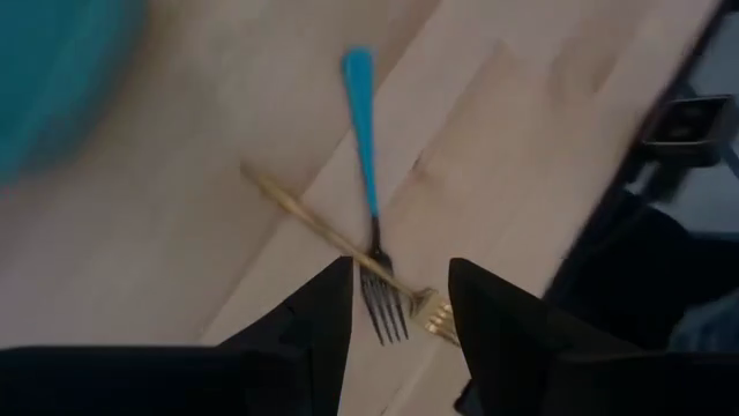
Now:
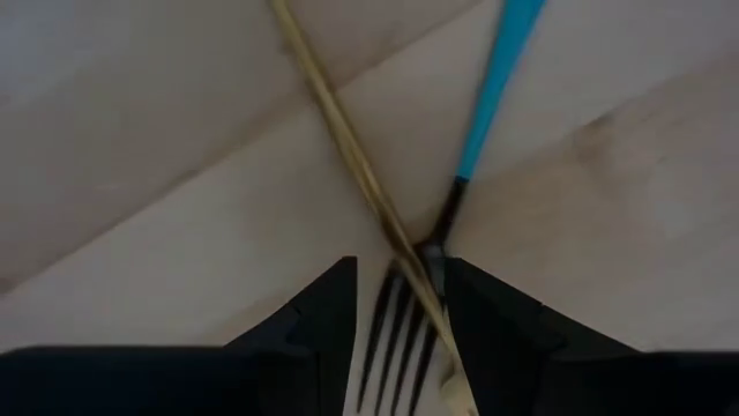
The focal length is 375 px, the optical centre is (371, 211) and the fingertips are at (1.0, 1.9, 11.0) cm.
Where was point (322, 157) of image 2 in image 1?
[305, 235]
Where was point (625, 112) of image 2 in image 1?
[430, 150]
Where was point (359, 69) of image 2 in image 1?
[305, 185]
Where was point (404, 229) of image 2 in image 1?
[358, 250]
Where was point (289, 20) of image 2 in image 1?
[262, 177]
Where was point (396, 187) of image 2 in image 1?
[346, 233]
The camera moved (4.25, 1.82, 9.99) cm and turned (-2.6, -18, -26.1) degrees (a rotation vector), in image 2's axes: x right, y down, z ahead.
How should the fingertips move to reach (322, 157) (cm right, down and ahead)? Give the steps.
In image 1: (305, 235)
Lens distortion: small
With the camera's turn undone = (305, 235) rotated by (2.6, 18, 26.1) degrees = (420, 214)
Shift in x = 420 − 322 = 98 px
Pixels from centre = 420 − 371 = 49 px
Depth = (focal length × move right − pixels from centre × move ahead) / shift = (375 × 4.25 − 49 × 9.99) / 98 = (1593.75 − 489.51) / 98 = 1104.24 / 98 = 11.3 cm
Right of the camera = (x − centre x) × depth / focal length = (322 − 371) × 11.3 / 375 = -1.5 cm
Down from the camera = (y − centre y) × depth / focal length = (157 − 211) × 11.3 / 375 = -1.6 cm
From the fingertips = (right, down, depth) − fingertips = (-1.5, -1.6, 11.3) − (1.0, 1.9, 11.0) = (-2.5, -3.5, 0.3) cm
Between the fingers? no
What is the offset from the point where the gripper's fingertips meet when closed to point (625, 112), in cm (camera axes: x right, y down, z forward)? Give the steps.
In image 1: (430, 150)
Lens distortion: small
With the camera's turn undone = (430, 150) rotated by (2.6, 18, 26.1) degrees = (587, 190)
Shift in y = 190 − 112 = 78 px
Pixels from centre = 190 − 211 = -21 px
Depth = (focal length × move down − pixels from centre × move ahead) / shift = (375 × 1.82 − (-21) × 9.99) / 78 = (682.5 − (-209.79)) / 78 = 892.29 / 78 = 11.4 cm
Right of the camera = (x − centre x) × depth / focal length = (625 − 371) × 11.4 / 375 = 7.7 cm
Down from the camera = (y − centre y) × depth / focal length = (112 − 211) × 11.4 / 375 = -3.0 cm
From the fingertips = (right, down, depth) − fingertips = (7.7, -3.0, 11.4) − (1.0, 1.9, 11.0) = (6.7, -4.9, 0.4) cm
Between the fingers? no
